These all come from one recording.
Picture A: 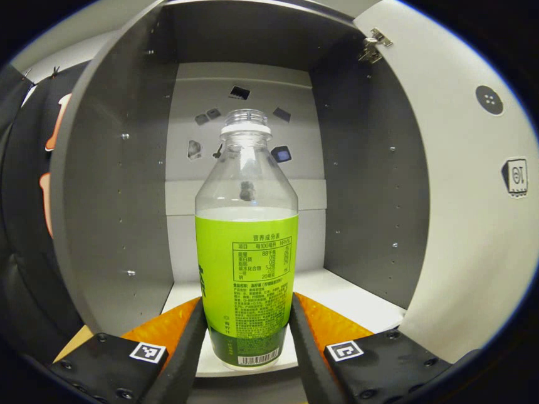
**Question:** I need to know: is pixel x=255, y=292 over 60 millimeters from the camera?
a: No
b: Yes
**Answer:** b

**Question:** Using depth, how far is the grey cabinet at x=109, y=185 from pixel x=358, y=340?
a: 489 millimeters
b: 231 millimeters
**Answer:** b

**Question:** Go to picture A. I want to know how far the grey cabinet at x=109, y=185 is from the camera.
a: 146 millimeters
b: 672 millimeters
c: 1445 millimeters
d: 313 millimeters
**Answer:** a

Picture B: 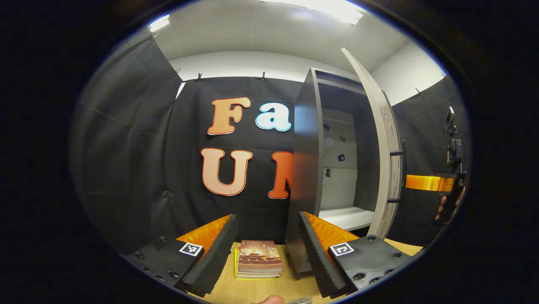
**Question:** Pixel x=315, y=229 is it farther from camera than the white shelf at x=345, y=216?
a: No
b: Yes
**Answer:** a

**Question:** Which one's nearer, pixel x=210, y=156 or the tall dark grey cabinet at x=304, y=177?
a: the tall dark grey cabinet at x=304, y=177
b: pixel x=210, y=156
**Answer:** a

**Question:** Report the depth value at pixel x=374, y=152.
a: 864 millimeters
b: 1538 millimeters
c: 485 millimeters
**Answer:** c

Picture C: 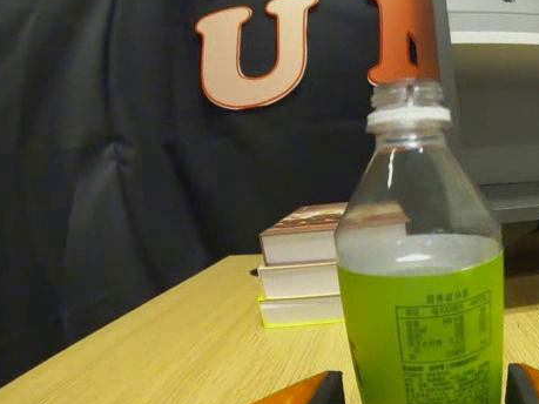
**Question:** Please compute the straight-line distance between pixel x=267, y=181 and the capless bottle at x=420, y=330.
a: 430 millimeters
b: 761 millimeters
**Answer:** b

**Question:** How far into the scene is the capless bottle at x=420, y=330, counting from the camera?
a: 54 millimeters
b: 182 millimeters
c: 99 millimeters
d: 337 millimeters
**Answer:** c

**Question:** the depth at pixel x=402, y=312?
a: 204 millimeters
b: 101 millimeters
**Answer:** b

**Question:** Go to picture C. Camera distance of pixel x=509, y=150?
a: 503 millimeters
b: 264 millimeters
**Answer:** a

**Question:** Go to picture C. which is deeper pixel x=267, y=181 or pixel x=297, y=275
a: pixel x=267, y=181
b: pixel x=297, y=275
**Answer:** a

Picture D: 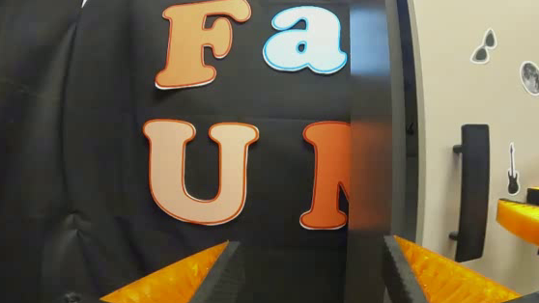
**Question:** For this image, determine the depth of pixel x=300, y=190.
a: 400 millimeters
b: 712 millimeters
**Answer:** b

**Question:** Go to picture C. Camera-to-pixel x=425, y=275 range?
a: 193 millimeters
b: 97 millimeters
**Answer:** b

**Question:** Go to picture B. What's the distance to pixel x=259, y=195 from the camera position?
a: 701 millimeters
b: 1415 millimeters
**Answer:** a

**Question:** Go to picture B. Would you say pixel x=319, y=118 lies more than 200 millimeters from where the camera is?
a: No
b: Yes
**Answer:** b

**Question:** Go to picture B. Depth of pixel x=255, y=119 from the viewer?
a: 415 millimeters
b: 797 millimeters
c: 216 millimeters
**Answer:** b

